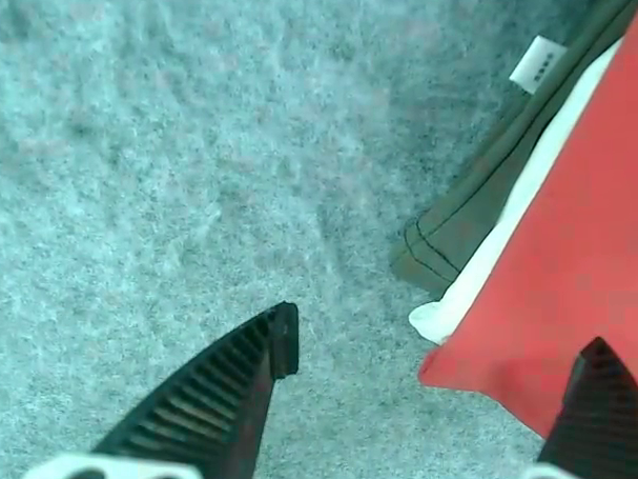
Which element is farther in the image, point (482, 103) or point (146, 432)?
point (482, 103)

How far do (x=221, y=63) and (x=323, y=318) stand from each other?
0.10m

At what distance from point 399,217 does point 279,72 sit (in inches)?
2.57

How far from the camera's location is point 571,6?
14.1 centimetres

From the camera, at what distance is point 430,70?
151 mm

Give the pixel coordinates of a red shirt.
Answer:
(575, 251)

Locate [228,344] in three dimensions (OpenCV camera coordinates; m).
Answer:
(-0.021, 0.024, 0.111)

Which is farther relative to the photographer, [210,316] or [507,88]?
[210,316]

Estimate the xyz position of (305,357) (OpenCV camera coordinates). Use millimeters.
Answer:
(-6, 50, 201)

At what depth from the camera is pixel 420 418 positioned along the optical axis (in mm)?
211

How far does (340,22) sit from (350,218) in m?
0.07

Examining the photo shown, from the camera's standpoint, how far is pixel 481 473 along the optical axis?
0.22 m

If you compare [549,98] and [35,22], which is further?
[35,22]

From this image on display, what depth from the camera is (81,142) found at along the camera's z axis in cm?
16.7

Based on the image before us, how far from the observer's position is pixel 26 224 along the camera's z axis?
0.18 m

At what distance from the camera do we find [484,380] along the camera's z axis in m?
0.16

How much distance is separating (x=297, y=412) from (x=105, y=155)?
13.3 centimetres

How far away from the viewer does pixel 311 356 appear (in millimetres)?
200
